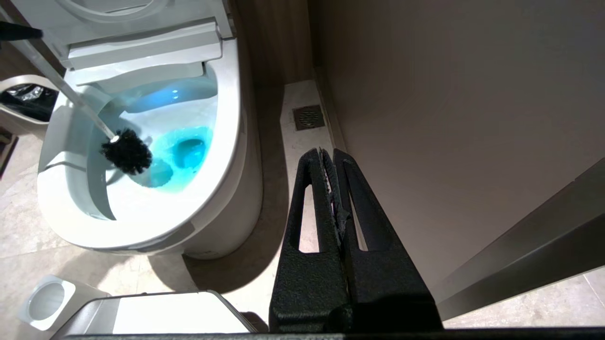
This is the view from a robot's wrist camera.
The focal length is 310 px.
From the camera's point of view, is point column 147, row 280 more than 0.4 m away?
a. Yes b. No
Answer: a.
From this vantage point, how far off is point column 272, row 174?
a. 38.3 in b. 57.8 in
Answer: a.
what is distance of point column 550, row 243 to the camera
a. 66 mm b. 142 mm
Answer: b.
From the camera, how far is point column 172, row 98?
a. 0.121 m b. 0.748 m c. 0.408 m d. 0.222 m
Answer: b.
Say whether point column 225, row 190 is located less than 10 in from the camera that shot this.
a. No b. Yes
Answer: a.
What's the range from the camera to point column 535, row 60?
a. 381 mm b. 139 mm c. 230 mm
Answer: b.
